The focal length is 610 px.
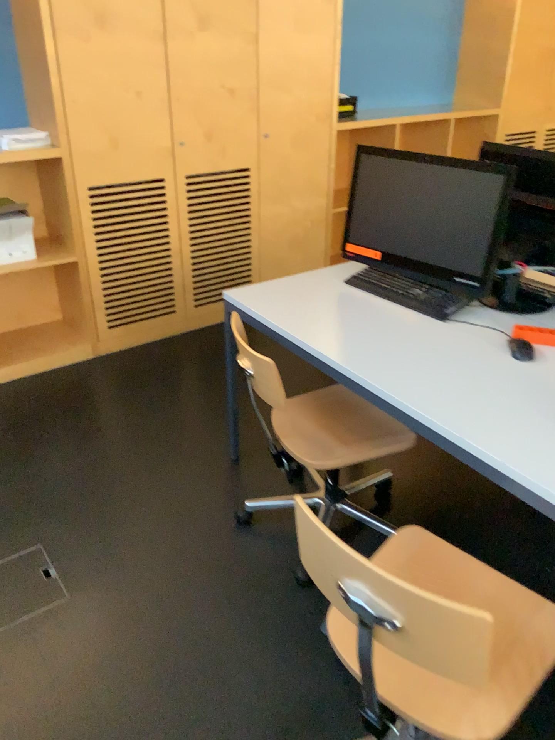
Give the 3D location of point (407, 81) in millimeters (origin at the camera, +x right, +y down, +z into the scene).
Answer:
(941, -2014, 4402)

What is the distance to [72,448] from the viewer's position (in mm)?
2568

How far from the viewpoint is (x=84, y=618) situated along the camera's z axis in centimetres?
180

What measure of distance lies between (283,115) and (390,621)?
3.13 metres

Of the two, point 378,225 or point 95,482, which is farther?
point 95,482

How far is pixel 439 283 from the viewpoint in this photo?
2.11 m

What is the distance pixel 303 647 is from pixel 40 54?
2.67 meters

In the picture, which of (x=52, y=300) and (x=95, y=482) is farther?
(x=52, y=300)

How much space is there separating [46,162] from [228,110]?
3.23 feet

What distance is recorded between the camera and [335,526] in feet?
6.23

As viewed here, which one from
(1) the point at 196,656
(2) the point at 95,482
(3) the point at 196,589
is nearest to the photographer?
(1) the point at 196,656

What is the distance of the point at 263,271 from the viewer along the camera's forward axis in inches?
150

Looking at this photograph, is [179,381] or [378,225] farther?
[179,381]

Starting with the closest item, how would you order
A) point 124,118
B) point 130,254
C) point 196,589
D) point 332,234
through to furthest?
point 196,589 → point 124,118 → point 130,254 → point 332,234

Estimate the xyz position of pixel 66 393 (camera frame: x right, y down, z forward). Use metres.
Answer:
(-1.01, 0.15, 2.97)

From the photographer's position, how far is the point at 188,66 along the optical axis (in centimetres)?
306

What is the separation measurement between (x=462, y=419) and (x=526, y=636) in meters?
0.47

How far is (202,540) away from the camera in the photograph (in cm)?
209

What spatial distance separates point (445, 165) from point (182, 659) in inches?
65.0

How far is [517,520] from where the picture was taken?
2164mm

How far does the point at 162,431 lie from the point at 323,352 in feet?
3.82

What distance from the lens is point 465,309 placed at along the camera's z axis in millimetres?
1998

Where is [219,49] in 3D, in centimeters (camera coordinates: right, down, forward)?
(-29, -159, 313)
